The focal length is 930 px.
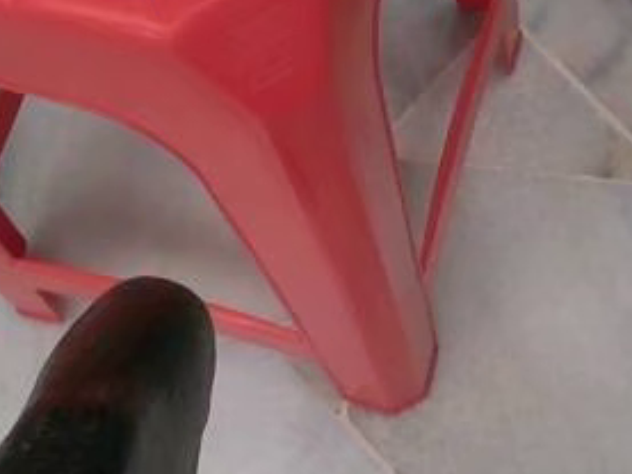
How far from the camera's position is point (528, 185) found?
0.70 meters

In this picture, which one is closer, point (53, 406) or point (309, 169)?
point (53, 406)

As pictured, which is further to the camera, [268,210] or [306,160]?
[268,210]

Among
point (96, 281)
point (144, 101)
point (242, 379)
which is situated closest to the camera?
point (144, 101)

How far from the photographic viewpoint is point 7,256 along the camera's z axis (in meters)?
0.60

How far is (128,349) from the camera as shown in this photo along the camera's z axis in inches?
3.33

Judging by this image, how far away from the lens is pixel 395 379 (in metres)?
0.58

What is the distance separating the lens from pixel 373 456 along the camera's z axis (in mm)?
654

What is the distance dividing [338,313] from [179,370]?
378 mm

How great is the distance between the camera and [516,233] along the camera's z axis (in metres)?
0.69

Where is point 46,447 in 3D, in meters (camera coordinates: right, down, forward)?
(-0.020, 0.016, 0.068)

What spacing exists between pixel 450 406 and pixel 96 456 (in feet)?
2.00

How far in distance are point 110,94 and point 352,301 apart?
18.4 cm

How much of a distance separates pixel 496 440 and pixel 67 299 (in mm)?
333

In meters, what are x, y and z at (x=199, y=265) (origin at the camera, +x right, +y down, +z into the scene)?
(-0.089, 0.023, 0.711)

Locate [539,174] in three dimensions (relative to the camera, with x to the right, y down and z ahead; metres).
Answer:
(0.170, -0.047, 0.707)

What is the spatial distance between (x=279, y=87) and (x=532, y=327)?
425 mm

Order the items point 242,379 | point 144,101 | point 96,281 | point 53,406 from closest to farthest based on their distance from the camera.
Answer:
1. point 53,406
2. point 144,101
3. point 96,281
4. point 242,379

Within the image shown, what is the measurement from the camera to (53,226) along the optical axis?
0.74m

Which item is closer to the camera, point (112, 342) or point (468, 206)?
point (112, 342)

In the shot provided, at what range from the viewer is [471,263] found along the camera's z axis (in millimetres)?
691

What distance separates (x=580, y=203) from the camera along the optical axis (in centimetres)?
69.5

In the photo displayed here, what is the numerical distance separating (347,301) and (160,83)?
19.0cm
